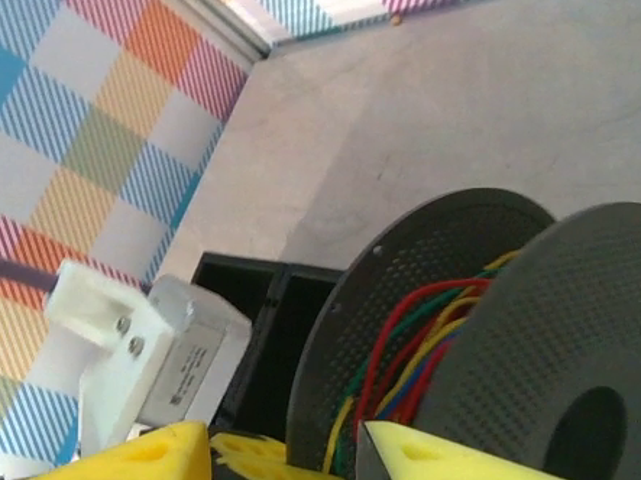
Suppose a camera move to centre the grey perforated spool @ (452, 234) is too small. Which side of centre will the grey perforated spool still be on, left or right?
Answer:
right
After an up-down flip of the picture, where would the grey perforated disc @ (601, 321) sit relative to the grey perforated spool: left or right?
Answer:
right
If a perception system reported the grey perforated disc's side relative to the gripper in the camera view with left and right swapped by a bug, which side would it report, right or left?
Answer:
left
